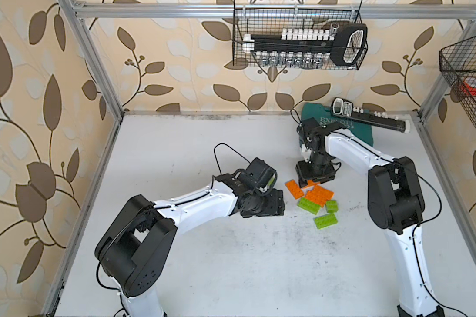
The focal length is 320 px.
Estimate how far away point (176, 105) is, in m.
1.244
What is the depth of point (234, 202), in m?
0.635
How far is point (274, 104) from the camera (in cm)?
123.7
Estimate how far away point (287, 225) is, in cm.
94.4
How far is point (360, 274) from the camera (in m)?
0.863
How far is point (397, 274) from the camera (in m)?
0.667
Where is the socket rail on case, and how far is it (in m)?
(340, 107), 1.161 m
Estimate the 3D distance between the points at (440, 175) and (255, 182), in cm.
72.6
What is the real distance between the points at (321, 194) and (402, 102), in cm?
52.5
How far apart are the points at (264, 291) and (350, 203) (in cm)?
37.2
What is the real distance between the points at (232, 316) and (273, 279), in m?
0.136
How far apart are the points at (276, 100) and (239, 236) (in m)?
0.542
